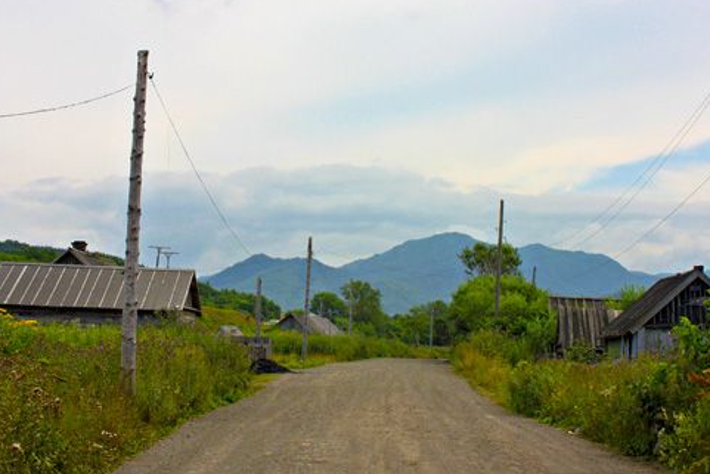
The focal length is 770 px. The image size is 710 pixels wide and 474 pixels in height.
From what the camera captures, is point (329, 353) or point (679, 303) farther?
point (329, 353)

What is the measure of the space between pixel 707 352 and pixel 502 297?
47.6 metres

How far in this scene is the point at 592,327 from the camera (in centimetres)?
3565

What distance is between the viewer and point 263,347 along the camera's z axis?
41500 mm

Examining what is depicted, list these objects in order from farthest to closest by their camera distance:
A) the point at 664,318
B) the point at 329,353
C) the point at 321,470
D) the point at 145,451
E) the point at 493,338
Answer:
the point at 329,353, the point at 493,338, the point at 664,318, the point at 145,451, the point at 321,470

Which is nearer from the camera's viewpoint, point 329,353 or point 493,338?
point 493,338

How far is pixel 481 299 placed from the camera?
205 ft

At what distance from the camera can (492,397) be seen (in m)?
24.9

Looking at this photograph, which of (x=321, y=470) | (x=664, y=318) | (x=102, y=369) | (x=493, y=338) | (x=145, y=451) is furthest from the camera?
(x=493, y=338)

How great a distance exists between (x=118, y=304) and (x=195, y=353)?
1732cm

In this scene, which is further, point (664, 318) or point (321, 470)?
point (664, 318)

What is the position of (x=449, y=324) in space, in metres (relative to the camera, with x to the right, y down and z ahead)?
(8.39, 7.70, 68.25)

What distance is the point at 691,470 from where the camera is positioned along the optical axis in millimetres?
9755

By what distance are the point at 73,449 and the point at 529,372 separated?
1355 centimetres

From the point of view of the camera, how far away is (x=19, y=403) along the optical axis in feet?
26.7

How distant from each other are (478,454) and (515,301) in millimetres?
45089

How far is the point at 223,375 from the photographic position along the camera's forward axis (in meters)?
21.9

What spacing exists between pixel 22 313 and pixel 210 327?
15227 mm

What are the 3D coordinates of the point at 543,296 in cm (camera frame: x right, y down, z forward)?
(1527, 477, 6176)

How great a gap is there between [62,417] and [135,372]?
5.55 metres

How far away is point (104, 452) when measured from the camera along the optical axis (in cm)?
1052

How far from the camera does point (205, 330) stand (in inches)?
973

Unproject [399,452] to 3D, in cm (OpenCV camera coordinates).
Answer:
(68, 327, 1183)
